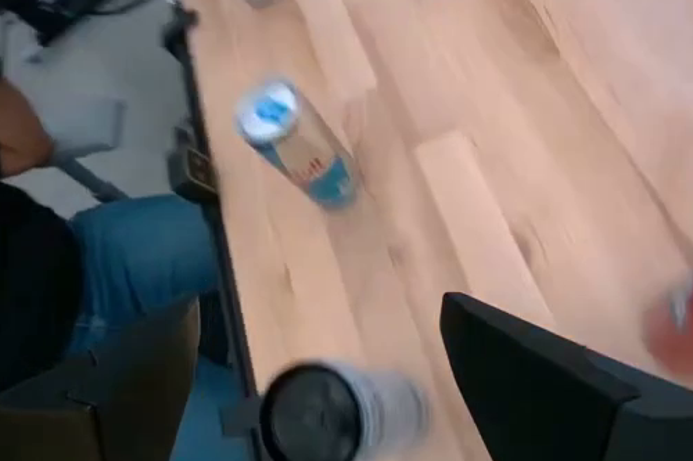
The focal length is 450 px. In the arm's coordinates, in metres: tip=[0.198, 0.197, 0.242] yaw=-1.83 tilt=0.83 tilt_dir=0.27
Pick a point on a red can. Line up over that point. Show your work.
Red can: at (689, 321)
Spot straight below the gripper: (469, 361)
Gap right in the image ~ 0.131 m
Gap up in the image ~ 0.021 m
Image right, in the arm's axes = (cos(yaw), sin(yaw)) = (cos(-1.83), sin(-1.83)) = (-0.256, -0.967)
Image up, in the arm's axes = (-sin(yaw), cos(yaw)) = (0.967, -0.256)
Move = gap right * image right + gap up * image up = 0.131 * (-0.256, -0.967) + 0.021 * (0.967, -0.256) = (-0.013, -0.132) m
Target = tip + move = (0.198, 0.197) + (-0.013, -0.132) = (0.185, 0.065) m
Length of the move = sqrt((-0.013)**2 + (-0.132)**2) = 0.133 m
Lined up already (within 0.02 m)? 0.133 >= 0.02, so no
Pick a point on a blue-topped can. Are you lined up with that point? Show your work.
Blue-topped can: at (284, 130)
Spot straight below the gripper: (469, 361)
Gap right in the image ~ -0.083 m
Gap up in the image ~ 0.145 m
Image right, in the arm's axes = (cos(yaw), sin(yaw)) = (cos(-1.83), sin(-1.83)) = (-0.256, -0.967)
Image up, in the arm's axes = (-sin(yaw), cos(yaw)) = (0.967, -0.256)
Move = gap right * image right + gap up * image up = -0.083 * (-0.256, -0.967) + 0.145 * (0.967, -0.256) = (0.161, 0.043) m
Target = tip + move = (0.198, 0.197) + (0.161, 0.043) = (0.359, 0.240) m
Length of the move = sqrt(0.161**2 + 0.043**2) = 0.167 m
Lined up (within 0.02 m)? 0.167 >= 0.02, so no
